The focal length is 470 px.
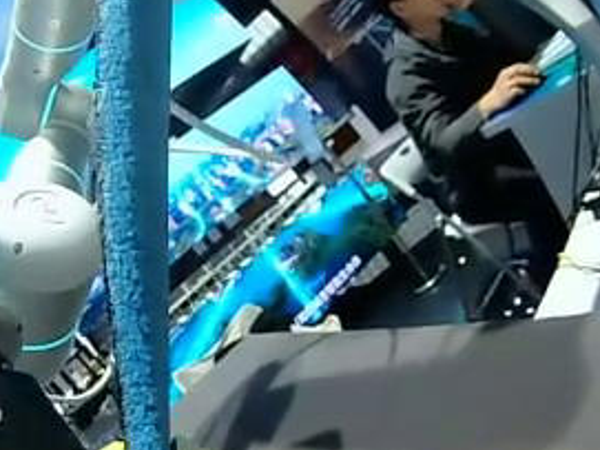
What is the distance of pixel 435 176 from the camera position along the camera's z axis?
1.50 metres

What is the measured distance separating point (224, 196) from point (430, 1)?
154.7 cm

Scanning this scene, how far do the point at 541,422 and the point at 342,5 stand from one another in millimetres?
5566

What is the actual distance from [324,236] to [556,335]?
228.9 centimetres

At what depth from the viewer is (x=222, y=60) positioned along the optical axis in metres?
2.60

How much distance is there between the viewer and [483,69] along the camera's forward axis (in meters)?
1.28

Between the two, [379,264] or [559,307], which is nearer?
[559,307]

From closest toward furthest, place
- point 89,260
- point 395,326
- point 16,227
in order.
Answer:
1. point 16,227
2. point 89,260
3. point 395,326

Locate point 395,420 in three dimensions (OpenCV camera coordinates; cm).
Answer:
(8.5, 15.4, 35.7)

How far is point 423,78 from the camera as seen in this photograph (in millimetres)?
1297

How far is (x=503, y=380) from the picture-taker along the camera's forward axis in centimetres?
30.5

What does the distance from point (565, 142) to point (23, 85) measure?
3.345 ft

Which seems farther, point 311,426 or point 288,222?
point 288,222

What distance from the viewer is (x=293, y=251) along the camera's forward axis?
8.237ft

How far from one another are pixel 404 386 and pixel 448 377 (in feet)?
0.16

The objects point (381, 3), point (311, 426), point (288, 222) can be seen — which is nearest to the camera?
point (311, 426)

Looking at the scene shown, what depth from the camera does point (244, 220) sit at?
2502 millimetres

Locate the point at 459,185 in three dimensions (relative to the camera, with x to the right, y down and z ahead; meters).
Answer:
(0.507, -0.130, 1.417)

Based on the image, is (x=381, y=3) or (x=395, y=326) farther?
(x=395, y=326)

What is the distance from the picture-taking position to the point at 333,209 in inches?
103.89

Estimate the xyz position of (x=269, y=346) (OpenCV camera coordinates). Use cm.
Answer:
(-4.8, 20.3, 76.7)

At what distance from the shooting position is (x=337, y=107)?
16.407ft

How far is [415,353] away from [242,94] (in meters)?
2.38
